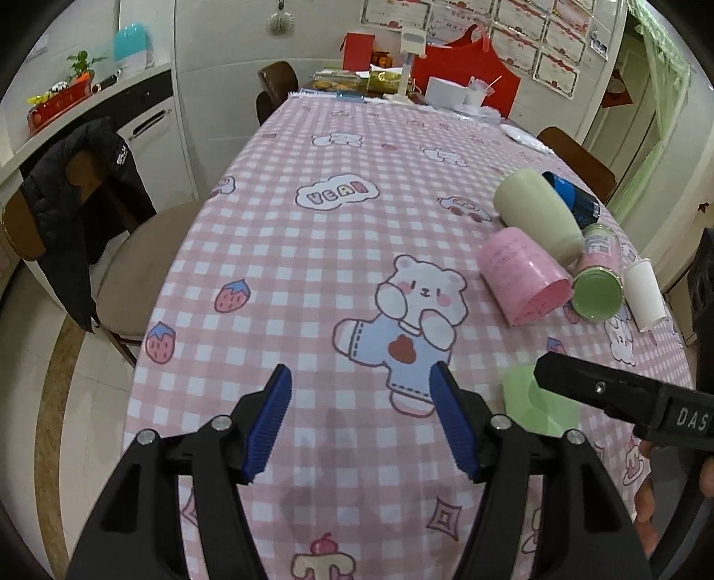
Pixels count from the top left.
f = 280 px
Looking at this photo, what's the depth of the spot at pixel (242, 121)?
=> 101.0 cm
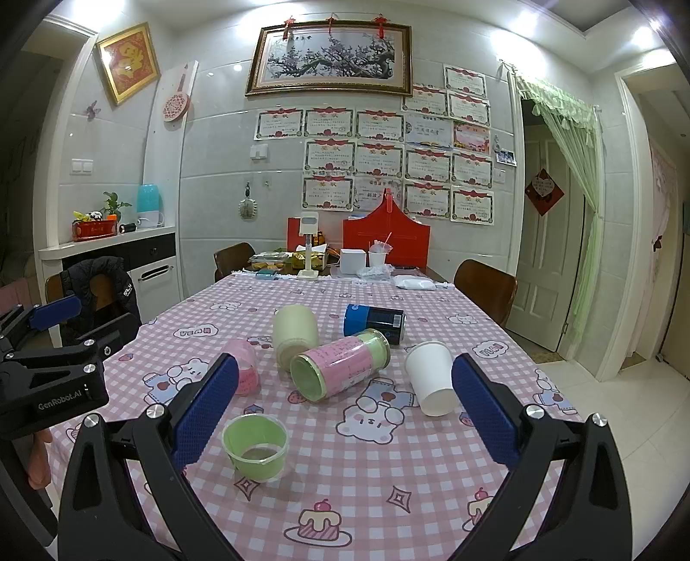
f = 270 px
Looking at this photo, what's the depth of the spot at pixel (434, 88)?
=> 118.8 cm
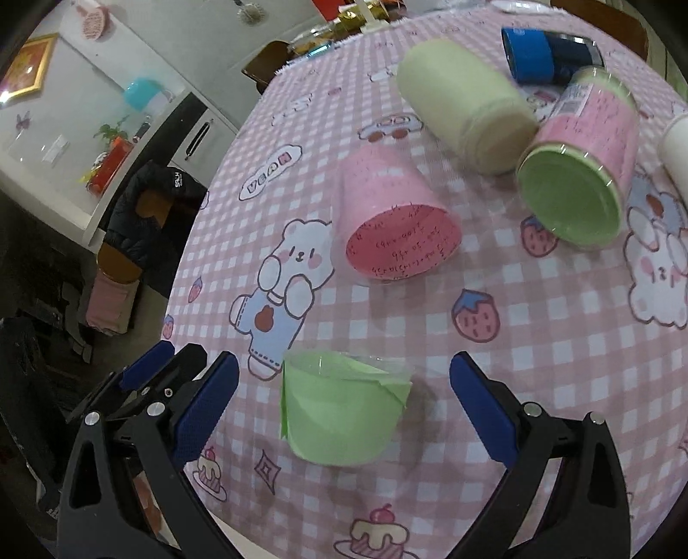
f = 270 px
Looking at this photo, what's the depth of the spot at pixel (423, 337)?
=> 14.2 cm
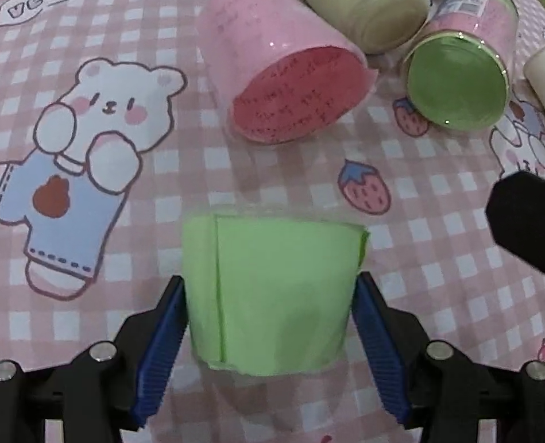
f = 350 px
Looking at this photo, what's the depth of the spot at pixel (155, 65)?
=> 18.1 cm
